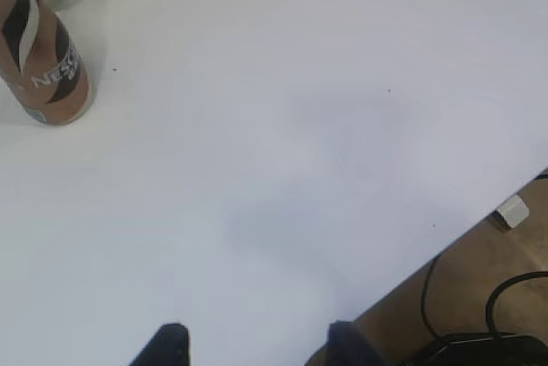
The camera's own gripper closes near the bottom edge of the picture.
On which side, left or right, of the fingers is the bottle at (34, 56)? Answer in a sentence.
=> In the photo, the bottle at (34, 56) is found to the left of the gripper.
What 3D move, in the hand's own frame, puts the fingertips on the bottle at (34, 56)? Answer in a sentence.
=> The gripper should go 14.9 cm left, 3.7 cm up and 29.4 cm forward.
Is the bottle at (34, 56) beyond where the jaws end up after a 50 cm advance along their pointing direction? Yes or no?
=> no
